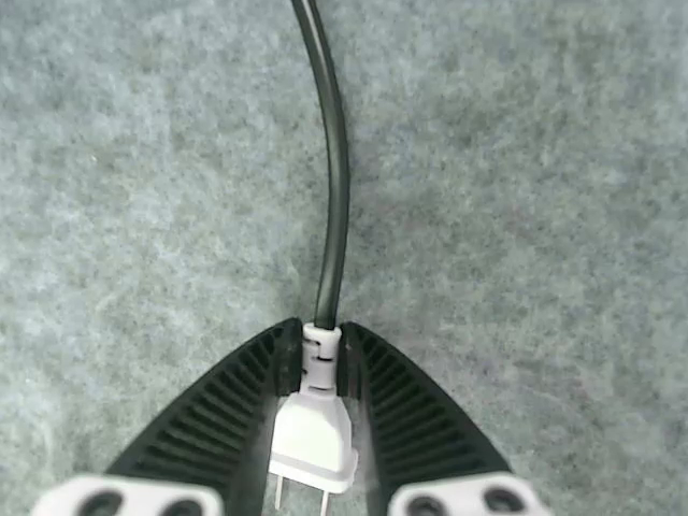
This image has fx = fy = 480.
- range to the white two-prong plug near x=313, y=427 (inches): 5
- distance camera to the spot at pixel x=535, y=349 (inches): 5
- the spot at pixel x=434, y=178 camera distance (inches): 5
